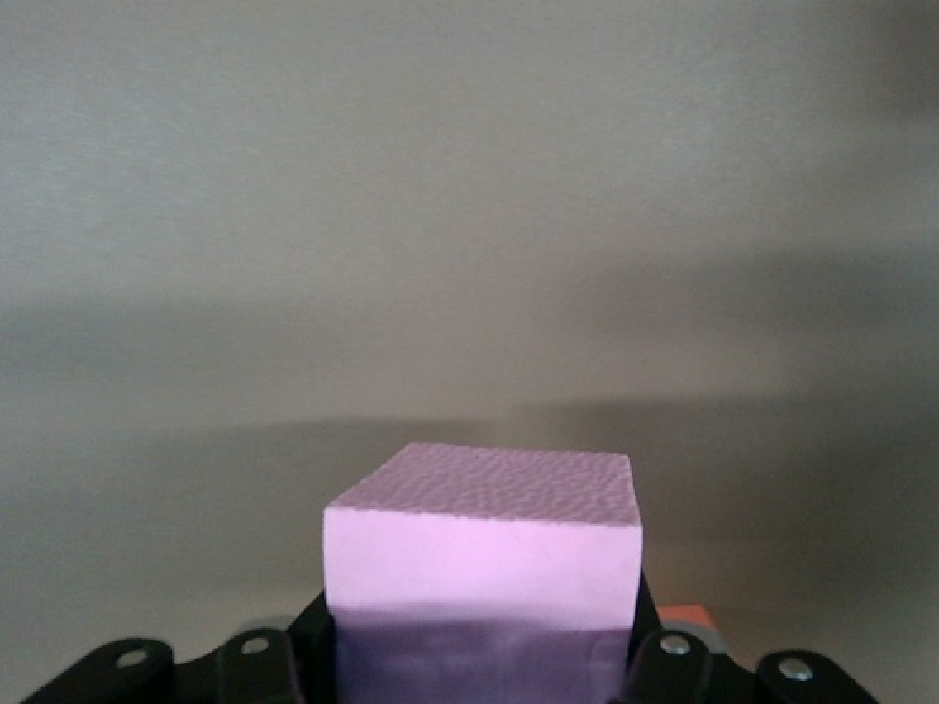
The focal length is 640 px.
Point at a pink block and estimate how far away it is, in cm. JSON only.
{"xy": [483, 564], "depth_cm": 11.4}
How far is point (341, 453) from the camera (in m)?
0.252
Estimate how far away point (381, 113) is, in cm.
22.7
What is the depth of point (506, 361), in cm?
24.9
